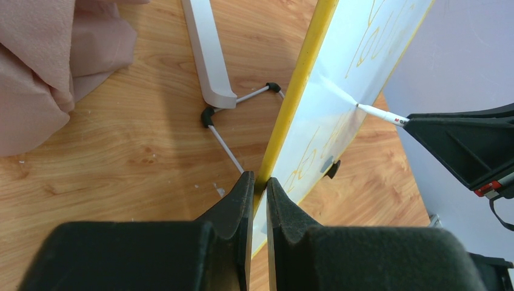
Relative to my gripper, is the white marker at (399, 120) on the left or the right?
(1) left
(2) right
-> 2
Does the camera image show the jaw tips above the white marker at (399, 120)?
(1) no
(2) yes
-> 1
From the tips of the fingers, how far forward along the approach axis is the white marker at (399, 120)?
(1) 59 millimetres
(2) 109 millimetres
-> 2
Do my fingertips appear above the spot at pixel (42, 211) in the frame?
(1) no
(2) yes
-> 2
